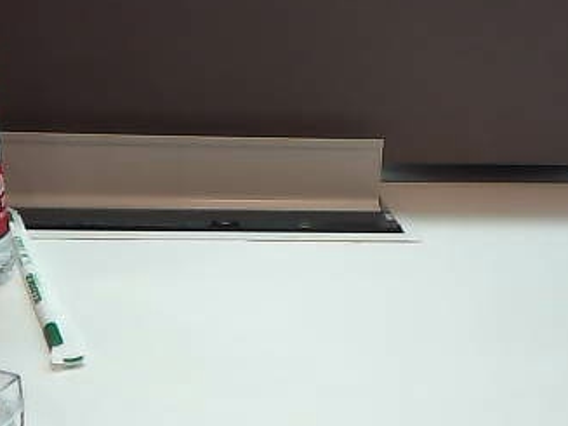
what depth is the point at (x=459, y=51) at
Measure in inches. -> 28.8 inches
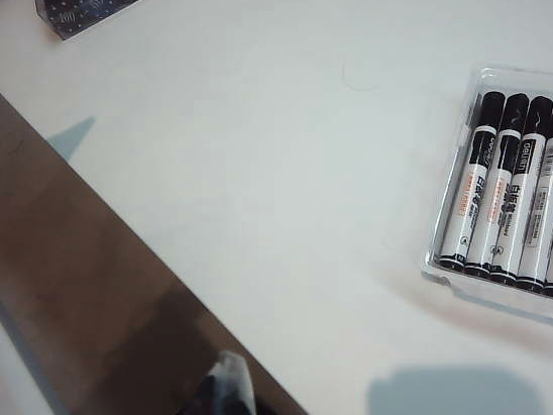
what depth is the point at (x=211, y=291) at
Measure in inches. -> 14.3 inches
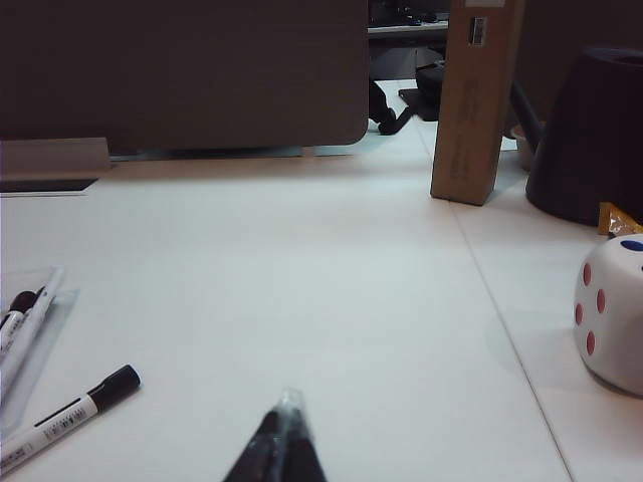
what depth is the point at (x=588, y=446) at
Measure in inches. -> 10.6 inches
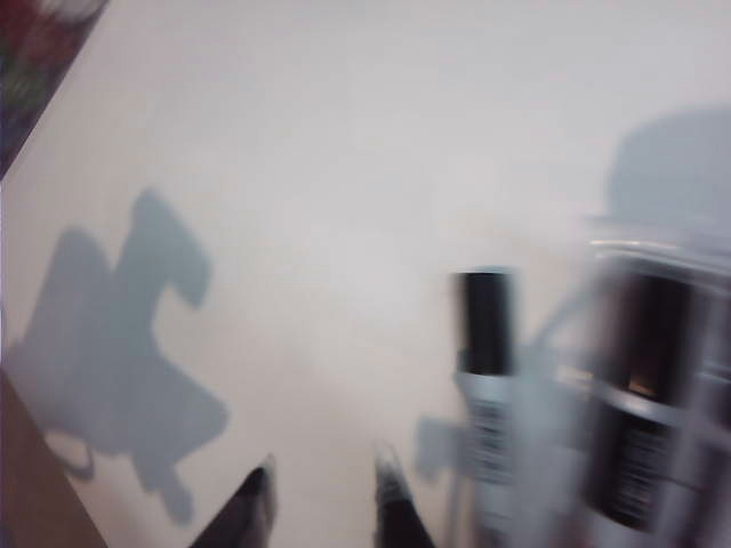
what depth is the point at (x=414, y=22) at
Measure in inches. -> 7.6 inches
